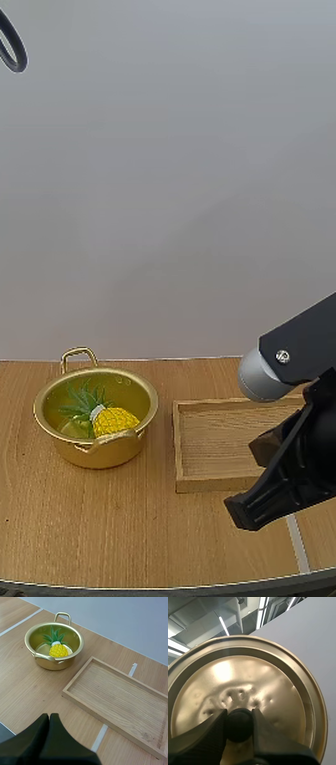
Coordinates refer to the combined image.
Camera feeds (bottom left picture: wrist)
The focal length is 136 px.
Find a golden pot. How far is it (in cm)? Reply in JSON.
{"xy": [54, 664], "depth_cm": 36.3}
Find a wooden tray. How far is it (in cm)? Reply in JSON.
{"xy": [73, 688], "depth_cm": 36.4}
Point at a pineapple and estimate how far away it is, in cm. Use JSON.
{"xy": [59, 650], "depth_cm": 37.5}
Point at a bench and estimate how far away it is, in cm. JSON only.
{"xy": [4, 684], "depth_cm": 36.3}
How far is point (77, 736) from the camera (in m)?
0.30
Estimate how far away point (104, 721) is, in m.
0.32
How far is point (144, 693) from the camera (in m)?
0.37
